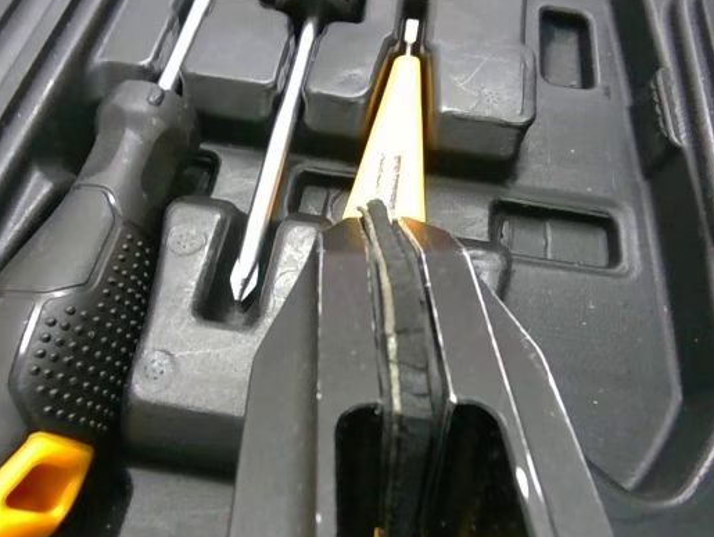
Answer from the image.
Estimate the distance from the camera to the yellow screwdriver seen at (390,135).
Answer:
About 0.113 m.
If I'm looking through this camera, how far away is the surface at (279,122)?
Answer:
About 0.120 m.
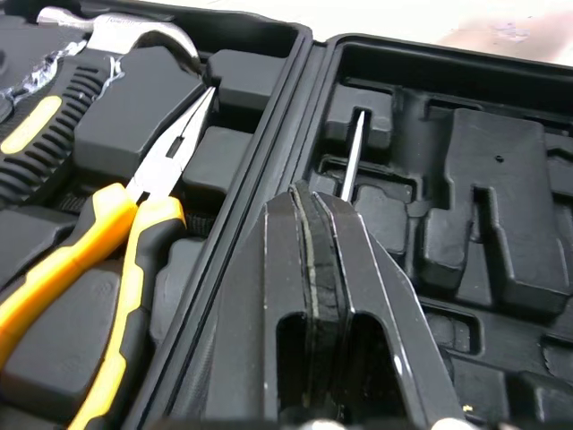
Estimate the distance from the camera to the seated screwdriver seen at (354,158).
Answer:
About 0.148 m.
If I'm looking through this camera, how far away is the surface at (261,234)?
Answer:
About 0.070 m.
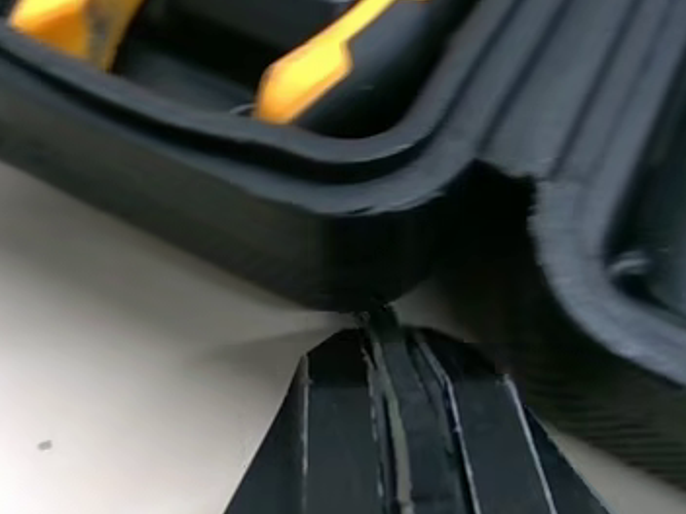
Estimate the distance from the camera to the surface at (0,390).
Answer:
About 0.102 m.
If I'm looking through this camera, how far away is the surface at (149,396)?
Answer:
About 0.100 m.
